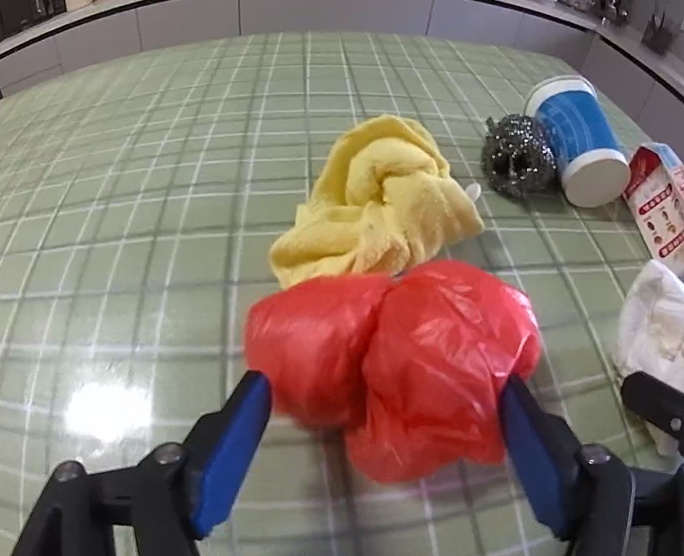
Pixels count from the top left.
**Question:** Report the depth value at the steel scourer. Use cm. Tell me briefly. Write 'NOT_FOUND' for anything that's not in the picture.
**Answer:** I'd estimate 19.7 centimeters.

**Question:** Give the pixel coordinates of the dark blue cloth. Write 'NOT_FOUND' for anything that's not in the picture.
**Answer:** NOT_FOUND

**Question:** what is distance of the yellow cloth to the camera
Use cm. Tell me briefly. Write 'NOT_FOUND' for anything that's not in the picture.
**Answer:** It's about 16.8 centimeters away.

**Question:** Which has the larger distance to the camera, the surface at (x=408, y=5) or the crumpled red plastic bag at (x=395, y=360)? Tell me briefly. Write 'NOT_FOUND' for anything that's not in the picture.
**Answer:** The surface at (x=408, y=5) is farther.

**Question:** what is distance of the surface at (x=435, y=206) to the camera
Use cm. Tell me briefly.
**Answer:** Approximately 15.8 centimeters.

